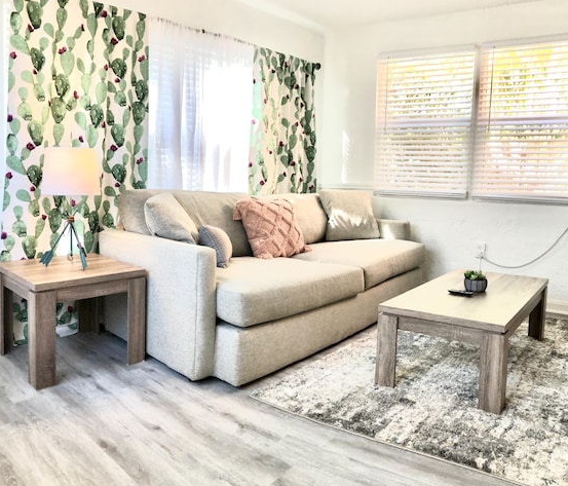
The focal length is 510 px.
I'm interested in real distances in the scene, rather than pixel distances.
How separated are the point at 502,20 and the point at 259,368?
343cm

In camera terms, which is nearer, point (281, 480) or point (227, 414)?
point (281, 480)

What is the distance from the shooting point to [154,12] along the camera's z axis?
11.1 feet

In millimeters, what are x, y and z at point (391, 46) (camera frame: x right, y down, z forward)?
(967, -1761, 4587)

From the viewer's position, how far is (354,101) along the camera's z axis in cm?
482

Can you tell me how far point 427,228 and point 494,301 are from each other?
2.05m

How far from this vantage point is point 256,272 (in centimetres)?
276

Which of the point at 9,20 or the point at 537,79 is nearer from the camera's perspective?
the point at 9,20

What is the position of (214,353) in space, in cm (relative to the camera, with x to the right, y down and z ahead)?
(-34, 54, 248)

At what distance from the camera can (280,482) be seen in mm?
1725

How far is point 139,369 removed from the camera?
2.64 meters

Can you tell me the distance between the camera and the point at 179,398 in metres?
2.32

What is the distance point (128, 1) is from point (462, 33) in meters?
2.70

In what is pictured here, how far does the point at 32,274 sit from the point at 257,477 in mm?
1482

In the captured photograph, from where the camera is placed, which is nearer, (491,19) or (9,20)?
(9,20)

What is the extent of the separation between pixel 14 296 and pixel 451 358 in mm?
2526

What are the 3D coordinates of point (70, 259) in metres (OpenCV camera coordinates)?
(-1.20, 0.09, 2.87)

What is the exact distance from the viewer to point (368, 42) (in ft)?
15.4

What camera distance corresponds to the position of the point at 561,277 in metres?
4.05

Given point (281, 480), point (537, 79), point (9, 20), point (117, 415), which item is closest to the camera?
point (281, 480)

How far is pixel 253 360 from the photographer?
2451mm

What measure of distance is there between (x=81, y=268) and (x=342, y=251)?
179cm

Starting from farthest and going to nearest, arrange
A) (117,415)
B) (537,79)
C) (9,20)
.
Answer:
(537,79), (9,20), (117,415)
